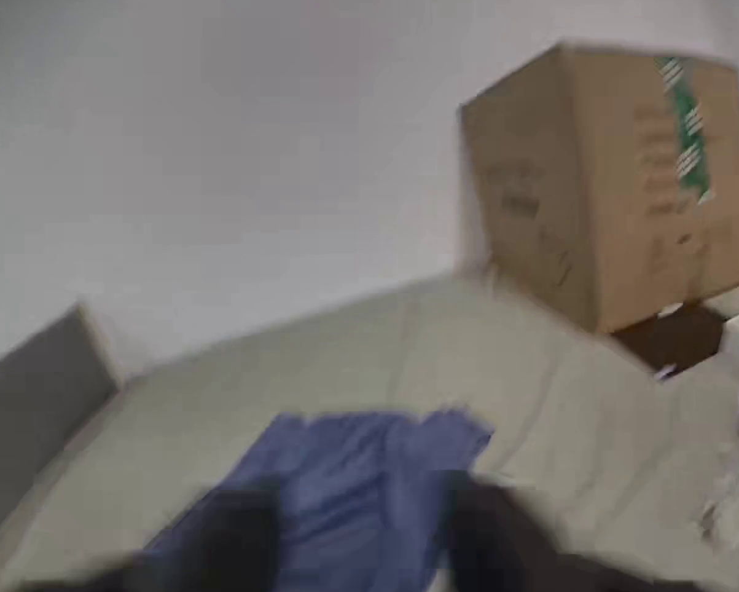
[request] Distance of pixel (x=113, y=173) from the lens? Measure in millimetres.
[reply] 989
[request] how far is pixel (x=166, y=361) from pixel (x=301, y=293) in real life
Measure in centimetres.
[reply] 62.7
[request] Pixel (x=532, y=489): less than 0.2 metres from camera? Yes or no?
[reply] No
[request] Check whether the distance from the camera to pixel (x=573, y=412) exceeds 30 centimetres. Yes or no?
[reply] Yes
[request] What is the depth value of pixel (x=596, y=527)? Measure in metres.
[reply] 0.257
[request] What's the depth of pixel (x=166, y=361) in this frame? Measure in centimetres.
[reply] 119.6
